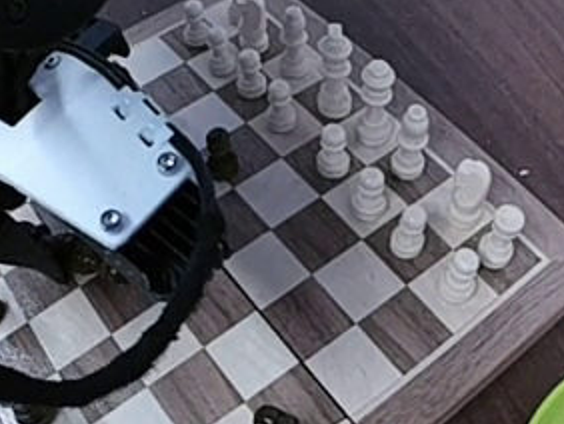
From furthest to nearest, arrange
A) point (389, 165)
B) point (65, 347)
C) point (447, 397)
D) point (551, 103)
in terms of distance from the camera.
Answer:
point (551, 103) → point (389, 165) → point (65, 347) → point (447, 397)

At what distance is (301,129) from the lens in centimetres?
34.9

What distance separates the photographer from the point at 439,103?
1.279 feet

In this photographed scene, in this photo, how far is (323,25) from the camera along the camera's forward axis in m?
0.396

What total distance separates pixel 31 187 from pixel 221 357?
11.9cm

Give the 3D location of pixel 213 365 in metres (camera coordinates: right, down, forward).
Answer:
(-0.029, 0.064, 0.280)

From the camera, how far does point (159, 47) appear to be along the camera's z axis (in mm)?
390

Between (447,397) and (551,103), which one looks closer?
(447,397)

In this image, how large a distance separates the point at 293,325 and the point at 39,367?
114 mm

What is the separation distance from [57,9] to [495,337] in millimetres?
221

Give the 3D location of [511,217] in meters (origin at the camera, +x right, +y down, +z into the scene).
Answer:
(0.097, 0.001, 0.278)

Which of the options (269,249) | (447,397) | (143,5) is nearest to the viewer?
(447,397)

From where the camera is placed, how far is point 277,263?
30.5cm

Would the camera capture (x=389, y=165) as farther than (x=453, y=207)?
Yes

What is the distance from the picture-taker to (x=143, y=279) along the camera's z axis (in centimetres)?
20.3

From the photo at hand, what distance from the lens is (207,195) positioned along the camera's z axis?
200mm

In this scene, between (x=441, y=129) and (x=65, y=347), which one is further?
(x=441, y=129)

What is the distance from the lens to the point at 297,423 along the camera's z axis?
0.237 meters

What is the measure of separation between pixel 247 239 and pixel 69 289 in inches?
3.39

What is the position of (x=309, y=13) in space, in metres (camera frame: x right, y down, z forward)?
(0.016, -0.121, 0.403)

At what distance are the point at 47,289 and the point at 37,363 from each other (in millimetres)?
37

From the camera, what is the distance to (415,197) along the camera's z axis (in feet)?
1.062

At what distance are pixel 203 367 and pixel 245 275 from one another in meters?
0.047
